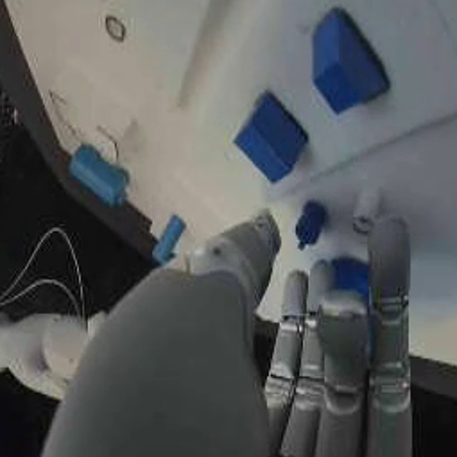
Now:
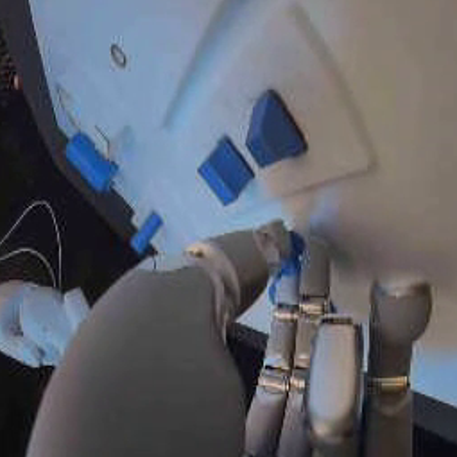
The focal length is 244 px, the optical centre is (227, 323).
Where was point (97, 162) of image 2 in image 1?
[106, 172]
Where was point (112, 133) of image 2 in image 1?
[118, 131]
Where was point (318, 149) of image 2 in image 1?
[402, 86]
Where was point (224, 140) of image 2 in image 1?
[267, 97]
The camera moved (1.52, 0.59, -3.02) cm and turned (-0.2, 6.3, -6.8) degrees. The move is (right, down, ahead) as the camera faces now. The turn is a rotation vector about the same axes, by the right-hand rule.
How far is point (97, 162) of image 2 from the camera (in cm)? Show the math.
In image 1: (106, 172)
Lens distortion: too large to triangulate
Depth ≈ 22.6 cm
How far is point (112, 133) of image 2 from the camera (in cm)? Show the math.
In image 1: (118, 131)
Lens distortion: too large to triangulate
Depth ≈ 16.4 cm
